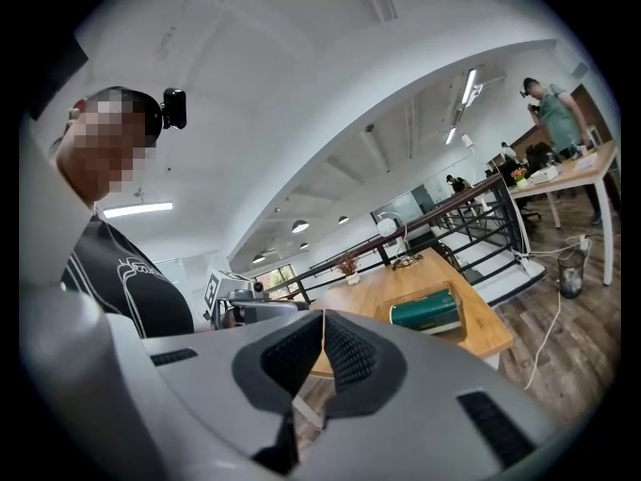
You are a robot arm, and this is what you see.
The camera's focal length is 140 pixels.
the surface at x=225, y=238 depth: 11.3 feet.
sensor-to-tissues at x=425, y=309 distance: 0.9 feet.
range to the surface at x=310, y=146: 5.3 feet.
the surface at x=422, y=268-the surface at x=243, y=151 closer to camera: The surface at x=422, y=268.
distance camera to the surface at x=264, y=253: 20.2 feet.
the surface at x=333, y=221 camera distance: 28.4 feet.
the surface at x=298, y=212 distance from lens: 20.7 feet.
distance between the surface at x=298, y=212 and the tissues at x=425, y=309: 20.8 feet.
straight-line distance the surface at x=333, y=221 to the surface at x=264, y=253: 14.7 feet.
